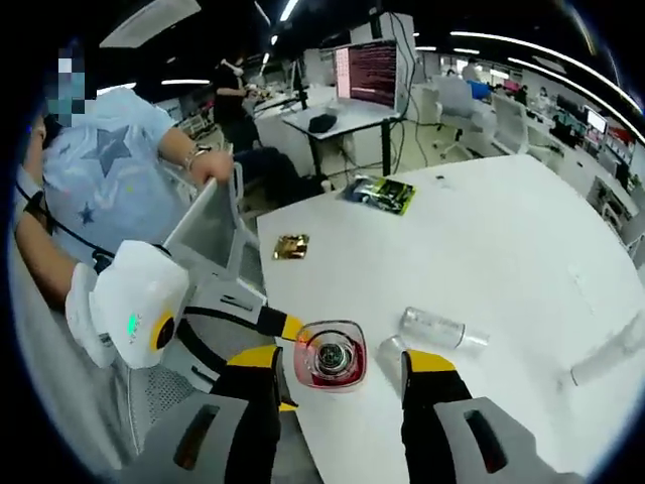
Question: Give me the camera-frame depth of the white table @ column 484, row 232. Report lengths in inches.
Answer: 13.6 in

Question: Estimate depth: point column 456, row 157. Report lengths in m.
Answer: 1.960 m

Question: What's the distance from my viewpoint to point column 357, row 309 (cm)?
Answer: 28.7 cm

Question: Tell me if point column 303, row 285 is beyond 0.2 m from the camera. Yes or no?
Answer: yes

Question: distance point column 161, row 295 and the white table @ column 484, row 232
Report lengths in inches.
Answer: 18.6 in

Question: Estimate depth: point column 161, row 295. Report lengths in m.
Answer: 0.088 m

